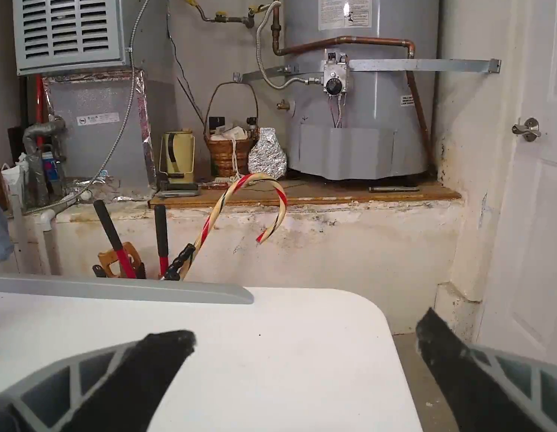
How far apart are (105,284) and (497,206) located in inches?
47.06

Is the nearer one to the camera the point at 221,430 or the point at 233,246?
the point at 221,430

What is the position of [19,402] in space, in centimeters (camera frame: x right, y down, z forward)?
(-5.3, 3.7, 6.6)

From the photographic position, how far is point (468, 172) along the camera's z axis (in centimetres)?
127.6

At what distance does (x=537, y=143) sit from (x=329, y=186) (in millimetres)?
714

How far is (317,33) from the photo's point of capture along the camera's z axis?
1.281 meters

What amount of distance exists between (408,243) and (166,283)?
115.8cm

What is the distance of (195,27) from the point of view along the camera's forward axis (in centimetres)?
172.5

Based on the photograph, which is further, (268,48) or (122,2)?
(268,48)

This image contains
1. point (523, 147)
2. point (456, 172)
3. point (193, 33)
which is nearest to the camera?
point (523, 147)

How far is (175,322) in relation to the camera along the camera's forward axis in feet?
0.956

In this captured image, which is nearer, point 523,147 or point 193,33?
point 523,147

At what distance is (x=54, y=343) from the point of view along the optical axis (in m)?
0.265

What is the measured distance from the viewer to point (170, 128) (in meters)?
1.637

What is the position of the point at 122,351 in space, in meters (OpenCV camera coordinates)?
(-0.039, 0.033, 0.088)

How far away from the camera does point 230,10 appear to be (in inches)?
67.96

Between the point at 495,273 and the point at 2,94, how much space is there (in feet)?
6.563

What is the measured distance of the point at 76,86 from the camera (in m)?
1.246

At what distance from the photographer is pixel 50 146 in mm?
1292

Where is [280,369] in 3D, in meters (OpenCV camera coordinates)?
(0.001, 0.103, 0.238)

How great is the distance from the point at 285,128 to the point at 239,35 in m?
0.531

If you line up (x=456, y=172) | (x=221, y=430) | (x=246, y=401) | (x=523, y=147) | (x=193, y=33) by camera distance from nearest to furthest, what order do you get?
(x=221, y=430) → (x=246, y=401) → (x=523, y=147) → (x=456, y=172) → (x=193, y=33)

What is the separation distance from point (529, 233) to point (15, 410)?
1.242 metres
